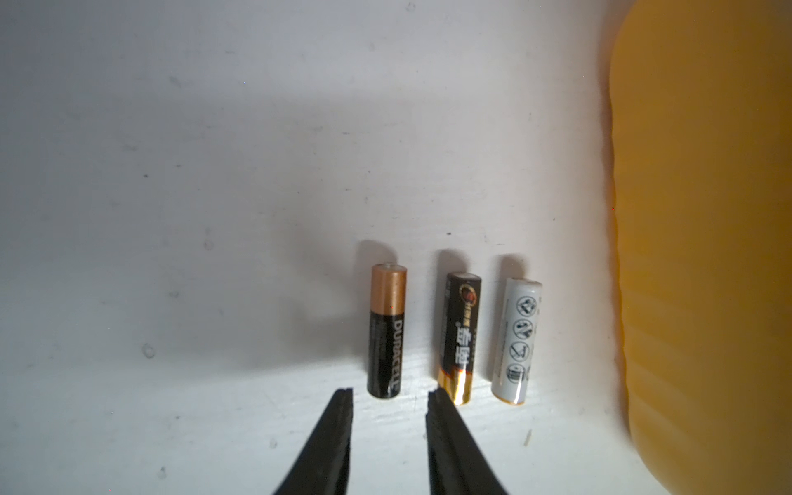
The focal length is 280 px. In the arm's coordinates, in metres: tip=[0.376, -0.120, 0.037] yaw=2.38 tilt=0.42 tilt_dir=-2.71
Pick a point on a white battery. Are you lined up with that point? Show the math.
White battery: at (524, 291)
Spot straight below the gripper: (387, 379)
Error right in the image ~ 0.055 m
Error up in the image ~ 0.031 m
Image right, in the arm's axes = (cos(yaw), sin(yaw)) = (cos(2.38), sin(2.38)) = (-0.724, 0.690)
Image up, in the arm's axes = (-sin(yaw), cos(yaw)) = (-0.690, -0.724)
Move = error right * image right + error up * image up = 0.055 * (-0.724, 0.690) + 0.031 * (-0.690, -0.724) = (-0.061, 0.016) m
New position = tip + move = (0.376, -0.120) + (-0.061, 0.016) = (0.315, -0.104) m
Length of the move = sqrt((-0.061)**2 + 0.016**2) = 0.063 m
Lined up (within 0.02 m)? 0.063 >= 0.02, so no
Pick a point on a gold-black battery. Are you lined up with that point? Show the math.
Gold-black battery: at (389, 275)
Spot straight below the gripper: (387, 379)
Error right in the image ~ 0.001 m
Error up in the image ~ 0.038 m
Image right, in the arm's axes = (cos(yaw), sin(yaw)) = (cos(2.38), sin(2.38)) = (-0.724, 0.690)
Image up, in the arm's axes = (-sin(yaw), cos(yaw)) = (-0.690, -0.724)
Move = error right * image right + error up * image up = 0.001 * (-0.724, 0.690) + 0.038 * (-0.690, -0.724) = (-0.027, -0.027) m
New position = tip + move = (0.376, -0.120) + (-0.027, -0.027) = (0.349, -0.147) m
Length of the move = sqrt((-0.027)**2 + (-0.027)**2) = 0.038 m
Lined up (within 0.02 m)? 0.038 >= 0.02, so no
